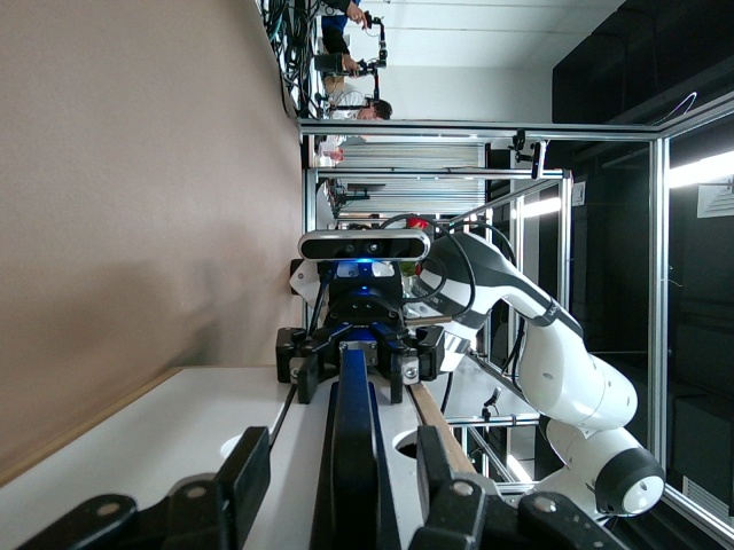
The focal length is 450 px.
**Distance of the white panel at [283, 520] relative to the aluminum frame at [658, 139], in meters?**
My estimate is 1.647 meters.

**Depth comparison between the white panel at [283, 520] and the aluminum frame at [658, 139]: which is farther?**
The aluminum frame is further.

